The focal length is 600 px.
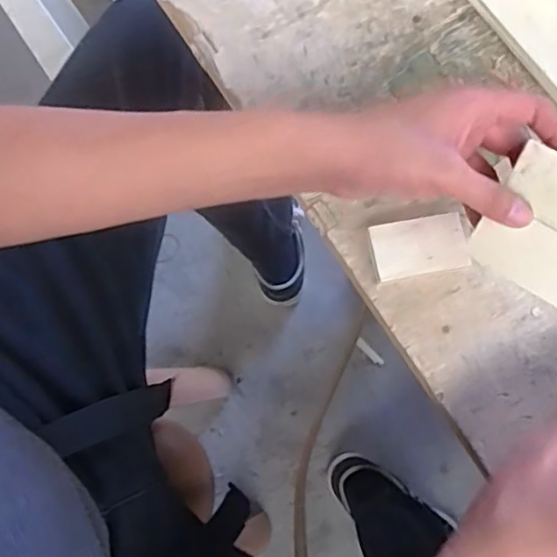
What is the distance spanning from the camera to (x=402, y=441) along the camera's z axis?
3.781 feet

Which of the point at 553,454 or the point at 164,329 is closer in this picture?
the point at 553,454

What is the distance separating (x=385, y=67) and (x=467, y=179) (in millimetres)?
226

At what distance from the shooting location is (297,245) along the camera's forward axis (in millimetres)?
1179

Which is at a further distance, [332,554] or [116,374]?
[332,554]

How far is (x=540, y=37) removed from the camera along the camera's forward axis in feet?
1.703

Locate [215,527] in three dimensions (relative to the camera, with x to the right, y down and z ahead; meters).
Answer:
(-0.053, 0.220, 0.549)

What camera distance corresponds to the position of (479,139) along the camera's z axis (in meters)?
0.408

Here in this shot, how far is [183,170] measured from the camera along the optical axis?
39.0 cm

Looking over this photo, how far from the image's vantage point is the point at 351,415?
3.945ft

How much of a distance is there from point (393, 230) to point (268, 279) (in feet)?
2.321

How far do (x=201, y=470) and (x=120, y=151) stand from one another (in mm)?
426

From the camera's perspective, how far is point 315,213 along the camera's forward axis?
19.72 inches

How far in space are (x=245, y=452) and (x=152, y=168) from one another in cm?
90.9

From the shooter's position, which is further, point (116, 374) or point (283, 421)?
point (283, 421)

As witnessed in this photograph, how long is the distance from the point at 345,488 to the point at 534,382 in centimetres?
69.0

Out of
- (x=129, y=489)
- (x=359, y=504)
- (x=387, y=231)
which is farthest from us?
(x=359, y=504)

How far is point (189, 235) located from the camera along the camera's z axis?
131.1 cm

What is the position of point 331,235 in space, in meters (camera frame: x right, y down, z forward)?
(0.045, -0.036, 0.492)

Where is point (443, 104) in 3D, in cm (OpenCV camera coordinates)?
(10.8, -11.3, 37.6)

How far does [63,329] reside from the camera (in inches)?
20.51

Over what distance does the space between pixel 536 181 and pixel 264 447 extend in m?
0.934

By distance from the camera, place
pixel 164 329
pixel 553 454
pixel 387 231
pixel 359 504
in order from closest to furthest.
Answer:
pixel 553 454 → pixel 387 231 → pixel 359 504 → pixel 164 329
